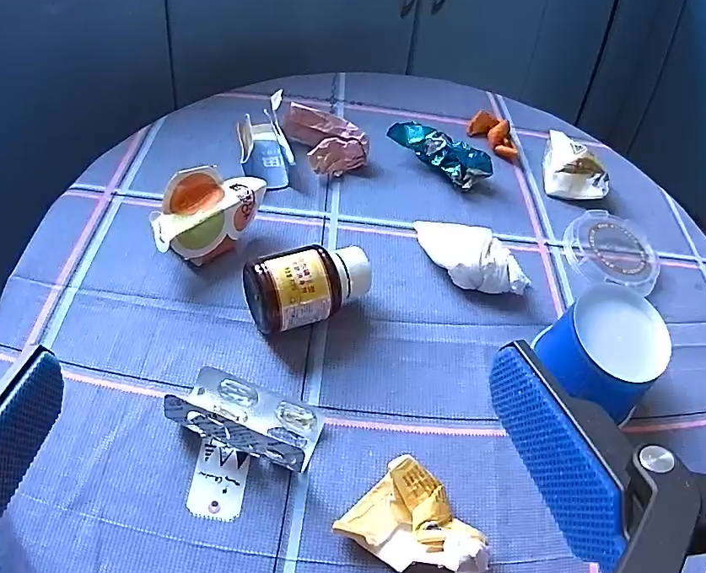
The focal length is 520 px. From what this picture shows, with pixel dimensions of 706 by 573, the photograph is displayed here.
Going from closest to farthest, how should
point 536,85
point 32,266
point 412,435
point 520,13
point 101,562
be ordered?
1. point 101,562
2. point 412,435
3. point 32,266
4. point 520,13
5. point 536,85

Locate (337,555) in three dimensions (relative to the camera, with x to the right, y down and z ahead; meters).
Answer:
(-0.003, 0.130, 0.227)

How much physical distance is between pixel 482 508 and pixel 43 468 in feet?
0.741

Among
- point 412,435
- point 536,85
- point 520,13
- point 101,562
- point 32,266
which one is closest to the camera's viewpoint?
point 101,562

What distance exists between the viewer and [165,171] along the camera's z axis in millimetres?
380

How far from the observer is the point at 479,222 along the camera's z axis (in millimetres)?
386

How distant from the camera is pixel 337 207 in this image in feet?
1.239

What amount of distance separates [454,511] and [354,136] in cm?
28.0

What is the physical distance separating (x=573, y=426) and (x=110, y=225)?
0.332 meters

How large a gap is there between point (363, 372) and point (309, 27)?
0.457m

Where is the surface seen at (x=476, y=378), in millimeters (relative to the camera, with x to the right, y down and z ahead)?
(73, 55, 300)

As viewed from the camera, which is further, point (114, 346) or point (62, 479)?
point (114, 346)

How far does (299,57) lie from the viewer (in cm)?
59.6

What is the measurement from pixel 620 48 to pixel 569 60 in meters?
0.301

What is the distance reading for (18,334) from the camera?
269 millimetres

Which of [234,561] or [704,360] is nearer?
[234,561]

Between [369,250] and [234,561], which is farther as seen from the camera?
[369,250]

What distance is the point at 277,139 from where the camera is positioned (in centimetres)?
38.1

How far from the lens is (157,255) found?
1.070 ft

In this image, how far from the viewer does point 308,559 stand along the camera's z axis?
22.5 centimetres

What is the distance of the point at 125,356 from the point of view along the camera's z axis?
0.907 ft

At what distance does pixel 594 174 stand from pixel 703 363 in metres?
0.187

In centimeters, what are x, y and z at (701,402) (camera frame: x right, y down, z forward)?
(24.6, 8.9, 30.0)
